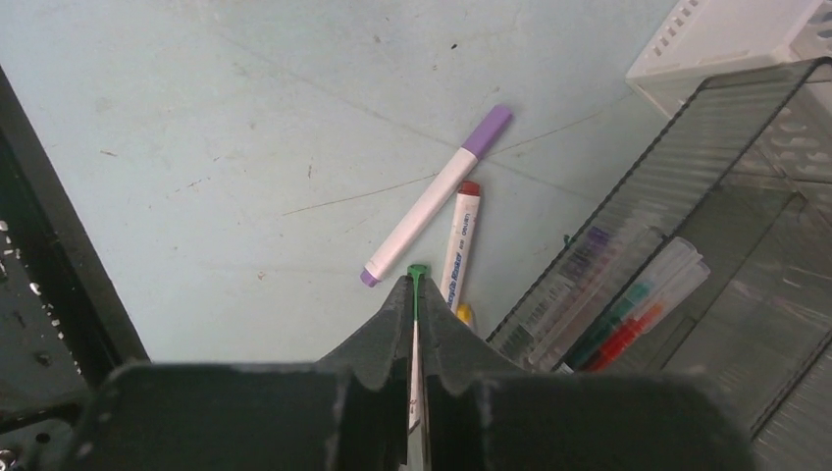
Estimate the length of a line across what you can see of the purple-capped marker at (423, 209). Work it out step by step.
Real span ≈ 12.3 cm
Endpoints: (364, 282), (507, 108)
Span in the image = sqrt((507 - 364)^2 + (282 - 108)^2) = 225 px
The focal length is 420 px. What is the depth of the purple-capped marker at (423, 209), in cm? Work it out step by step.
Distance from the camera = focal length * real span / span in the image = 420 * 12.3 / 225 = 23.0 cm
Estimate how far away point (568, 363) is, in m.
0.207
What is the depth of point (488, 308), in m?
0.263
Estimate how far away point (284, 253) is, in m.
0.230
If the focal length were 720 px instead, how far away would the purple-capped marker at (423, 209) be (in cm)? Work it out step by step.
Distance from the camera = focal length * real span / span in the image = 720 * 12.3 / 225 = 39.4 cm
